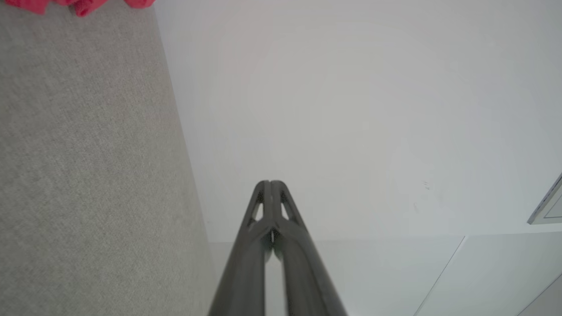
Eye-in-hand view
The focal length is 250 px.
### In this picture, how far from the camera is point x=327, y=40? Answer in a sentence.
The z-distance from the camera to point x=327, y=40 is 0.478m.

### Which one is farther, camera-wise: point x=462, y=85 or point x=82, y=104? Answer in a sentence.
Between point x=82, y=104 and point x=462, y=85, the one that lies farther from the camera is point x=462, y=85.

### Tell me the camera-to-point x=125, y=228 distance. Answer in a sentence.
The depth of point x=125, y=228 is 0.228m.

